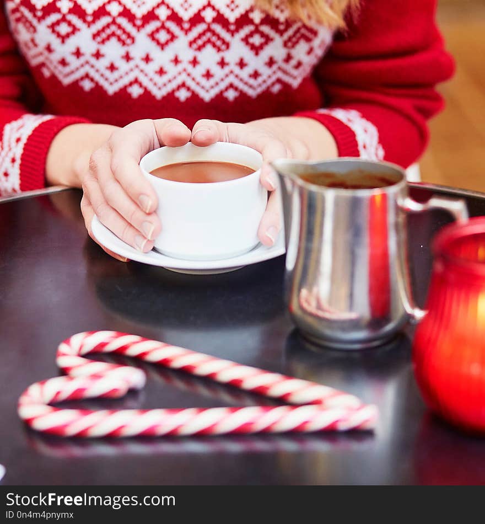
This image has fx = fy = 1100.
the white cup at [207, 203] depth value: 68.5 centimeters.
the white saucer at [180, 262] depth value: 69.3 centimeters.
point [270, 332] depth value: 65.0 centimeters.
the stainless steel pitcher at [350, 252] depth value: 59.2 centimeters.
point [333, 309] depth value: 60.3 centimeters.
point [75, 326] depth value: 65.9 centimeters.
